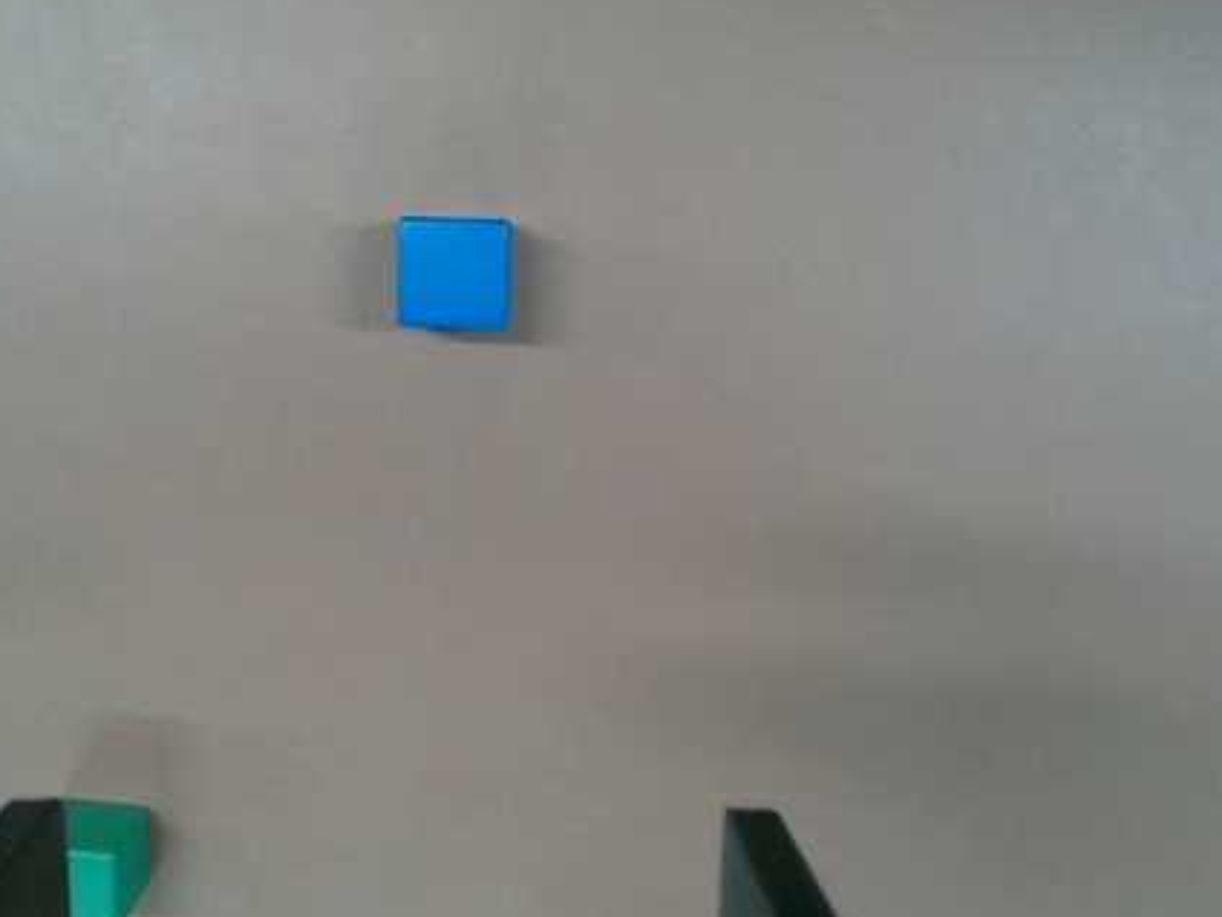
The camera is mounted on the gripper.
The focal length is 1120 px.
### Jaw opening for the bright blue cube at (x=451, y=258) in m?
About 0.050 m

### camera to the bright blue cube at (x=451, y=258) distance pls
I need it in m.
About 0.501 m

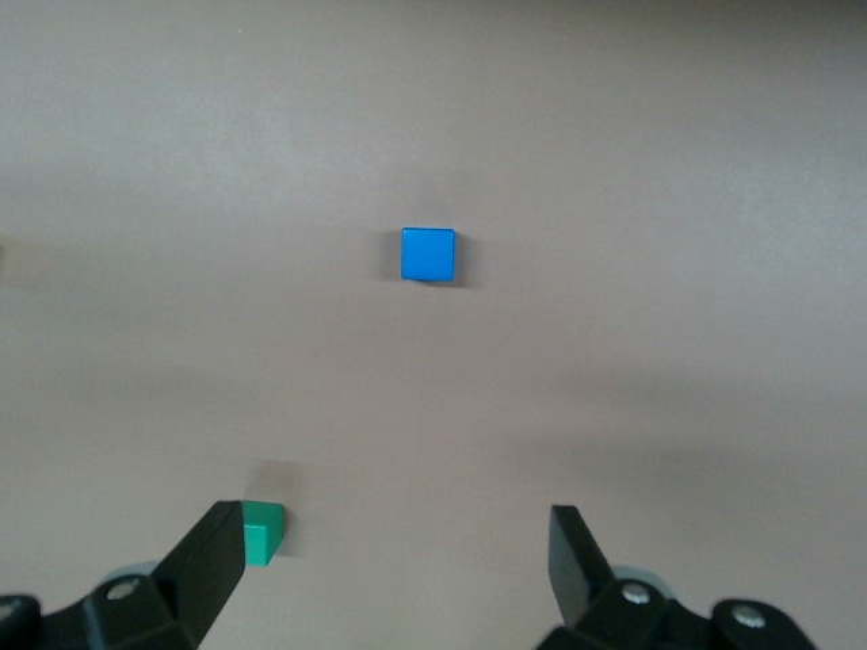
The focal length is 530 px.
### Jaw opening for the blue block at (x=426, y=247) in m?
About 0.049 m

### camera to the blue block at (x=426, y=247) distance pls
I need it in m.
About 0.501 m

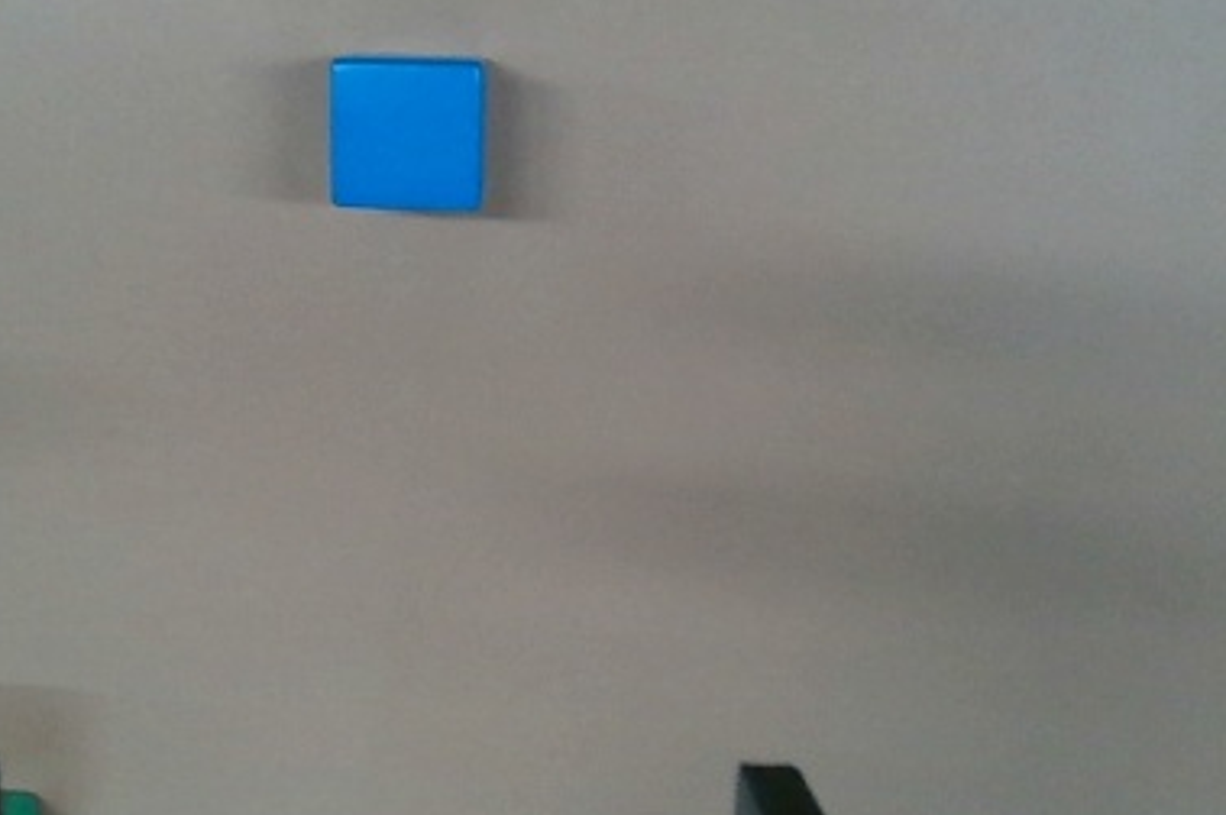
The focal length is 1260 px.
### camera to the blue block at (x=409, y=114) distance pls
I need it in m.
About 0.409 m

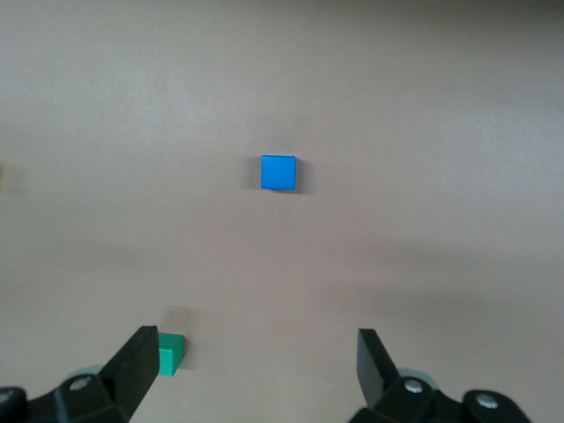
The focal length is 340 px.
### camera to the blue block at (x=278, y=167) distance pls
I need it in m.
About 0.500 m

